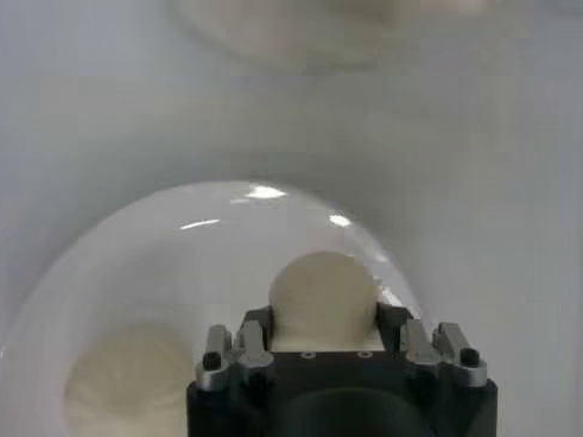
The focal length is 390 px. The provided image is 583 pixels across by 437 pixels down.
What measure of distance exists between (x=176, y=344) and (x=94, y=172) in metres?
0.140

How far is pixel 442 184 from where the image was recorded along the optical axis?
34.6 centimetres

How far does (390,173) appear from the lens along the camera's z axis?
0.336 metres

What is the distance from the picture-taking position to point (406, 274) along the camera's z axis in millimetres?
338

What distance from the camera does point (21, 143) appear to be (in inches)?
11.07

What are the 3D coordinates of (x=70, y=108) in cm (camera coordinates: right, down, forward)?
(-15.8, -7.9, 28.7)

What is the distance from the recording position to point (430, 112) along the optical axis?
0.344 m

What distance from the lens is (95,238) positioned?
26.1 cm

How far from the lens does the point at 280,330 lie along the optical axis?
20.6cm

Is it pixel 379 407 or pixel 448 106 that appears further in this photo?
pixel 448 106

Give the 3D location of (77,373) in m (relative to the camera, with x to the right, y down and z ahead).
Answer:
(-0.149, 0.108, 0.276)

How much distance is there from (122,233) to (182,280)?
5.4 centimetres

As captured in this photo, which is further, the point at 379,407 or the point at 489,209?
the point at 489,209

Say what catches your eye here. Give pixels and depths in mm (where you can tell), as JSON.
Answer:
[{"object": "bun", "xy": [322, 299]}, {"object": "plate", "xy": [103, 273], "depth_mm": 271}]

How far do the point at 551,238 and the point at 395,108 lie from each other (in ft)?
0.663

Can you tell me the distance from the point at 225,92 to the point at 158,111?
5.2cm

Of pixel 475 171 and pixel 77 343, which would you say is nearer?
pixel 77 343

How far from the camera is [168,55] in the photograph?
0.300 metres
